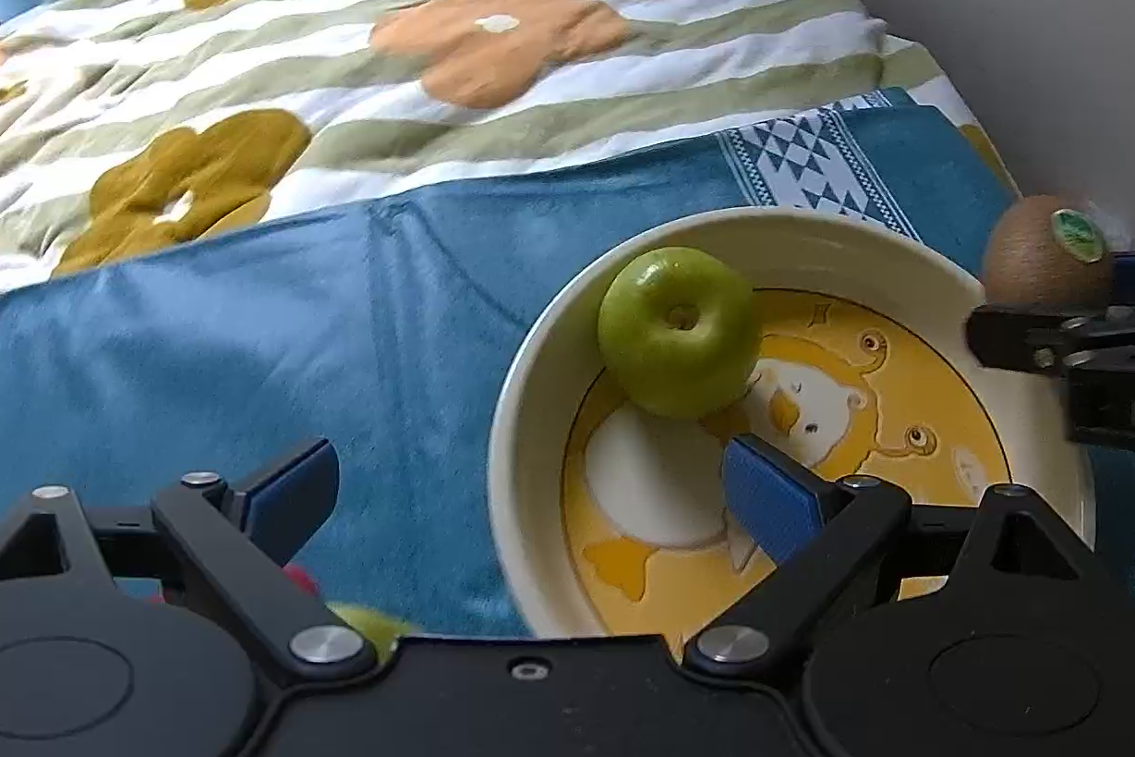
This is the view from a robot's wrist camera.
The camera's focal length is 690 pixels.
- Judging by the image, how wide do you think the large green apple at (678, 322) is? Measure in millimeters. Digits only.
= 52
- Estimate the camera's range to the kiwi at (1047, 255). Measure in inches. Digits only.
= 6.5
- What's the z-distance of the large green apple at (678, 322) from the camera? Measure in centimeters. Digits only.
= 20.8
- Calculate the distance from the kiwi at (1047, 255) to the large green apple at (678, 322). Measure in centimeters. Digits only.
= 12.1
